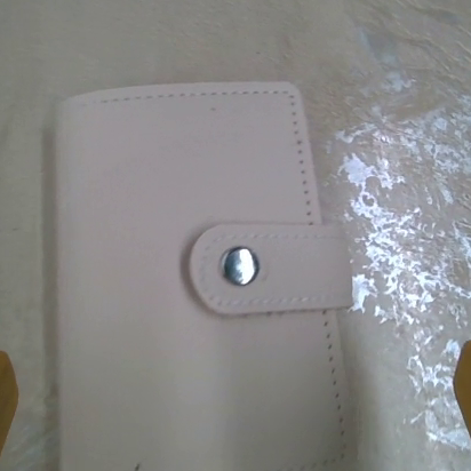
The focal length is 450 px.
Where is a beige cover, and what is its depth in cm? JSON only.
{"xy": [197, 375], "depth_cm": 11.6}
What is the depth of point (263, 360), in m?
0.119
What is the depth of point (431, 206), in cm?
14.5
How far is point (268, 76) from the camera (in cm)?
15.4
